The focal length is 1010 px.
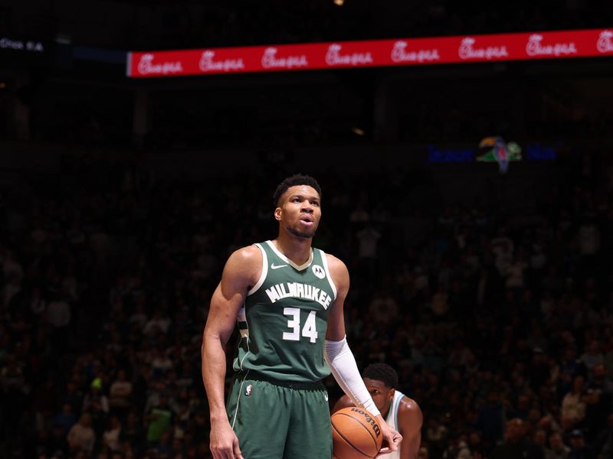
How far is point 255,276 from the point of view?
5.04 meters

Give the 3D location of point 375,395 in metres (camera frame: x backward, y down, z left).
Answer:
(-7.38, 1.21, -0.51)

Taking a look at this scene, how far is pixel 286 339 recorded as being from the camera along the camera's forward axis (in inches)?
197

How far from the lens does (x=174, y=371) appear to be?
15.5 m

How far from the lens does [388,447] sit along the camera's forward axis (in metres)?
5.34

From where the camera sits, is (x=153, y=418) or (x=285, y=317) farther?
(x=153, y=418)

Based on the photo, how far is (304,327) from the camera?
5047 mm

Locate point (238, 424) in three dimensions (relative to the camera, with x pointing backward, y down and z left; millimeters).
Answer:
(-4945, 957, 333)

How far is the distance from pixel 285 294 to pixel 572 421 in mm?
8441

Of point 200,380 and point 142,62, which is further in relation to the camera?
point 142,62

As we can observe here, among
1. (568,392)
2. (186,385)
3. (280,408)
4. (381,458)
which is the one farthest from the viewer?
(186,385)

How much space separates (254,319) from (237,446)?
2.15ft

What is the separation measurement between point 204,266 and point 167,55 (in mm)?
6932

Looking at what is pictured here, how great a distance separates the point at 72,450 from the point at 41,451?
770mm

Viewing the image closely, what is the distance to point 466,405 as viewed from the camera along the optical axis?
1354 centimetres

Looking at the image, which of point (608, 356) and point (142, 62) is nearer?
point (608, 356)

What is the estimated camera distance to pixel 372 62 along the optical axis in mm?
22797

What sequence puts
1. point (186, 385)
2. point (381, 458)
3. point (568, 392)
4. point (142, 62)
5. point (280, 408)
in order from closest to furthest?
point (280, 408) < point (381, 458) < point (568, 392) < point (186, 385) < point (142, 62)

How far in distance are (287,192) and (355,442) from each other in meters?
1.34

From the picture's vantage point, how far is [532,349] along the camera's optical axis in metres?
14.8

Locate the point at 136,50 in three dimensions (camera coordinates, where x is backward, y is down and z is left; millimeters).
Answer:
(-25219, -4498, 4268)

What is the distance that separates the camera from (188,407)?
14477 mm

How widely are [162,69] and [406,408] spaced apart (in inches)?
716
